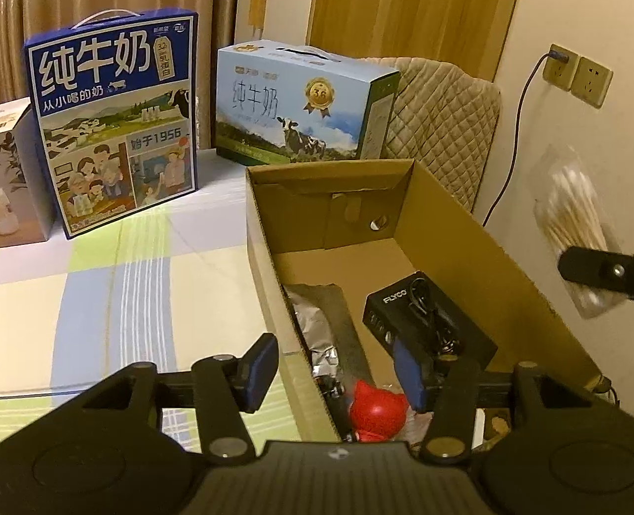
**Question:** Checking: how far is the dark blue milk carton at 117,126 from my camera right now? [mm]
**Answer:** ~408 millimetres.

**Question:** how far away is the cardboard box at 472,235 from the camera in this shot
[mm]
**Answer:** ~362 millimetres.

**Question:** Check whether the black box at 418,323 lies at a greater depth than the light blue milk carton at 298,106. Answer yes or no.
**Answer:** No.

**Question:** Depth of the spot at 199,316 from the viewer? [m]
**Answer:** ~0.392 metres.

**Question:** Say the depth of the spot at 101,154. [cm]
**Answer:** ~41.5 centimetres.

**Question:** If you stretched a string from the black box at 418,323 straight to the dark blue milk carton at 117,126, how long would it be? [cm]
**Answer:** ~43.3 centimetres.

